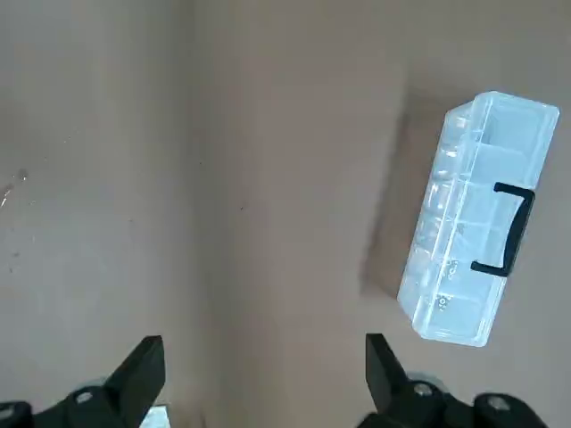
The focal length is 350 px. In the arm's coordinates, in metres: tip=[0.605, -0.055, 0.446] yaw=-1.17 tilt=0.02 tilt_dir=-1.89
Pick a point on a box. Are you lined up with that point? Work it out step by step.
Box: at (473, 267)
Going straight down, the gripper lands at: (278, 213)
Error right in the picture ≈ 0.284 m
Error up in the picture ≈ -0.068 m
Picture right, in the arm's axes = (cos(yaw), sin(yaw)) = (cos(-1.17), sin(-1.17)) = (0.390, -0.921)
Picture up, in the arm's axes = (-sin(yaw), cos(yaw)) = (0.921, 0.390)
Move = error right × picture right + error up × picture up = 0.284 × (0.390, -0.921) + (-0.068) × (0.921, 0.390) = (0.048, -0.288) m
New position = tip + move = (0.605, -0.055) + (0.048, -0.288) = (0.653, -0.343) m
Distance to move = √(0.048² + (-0.288)²) = 0.292 m
Lined up (within 0.02 m)? 0.292 ≥ 0.02, so no
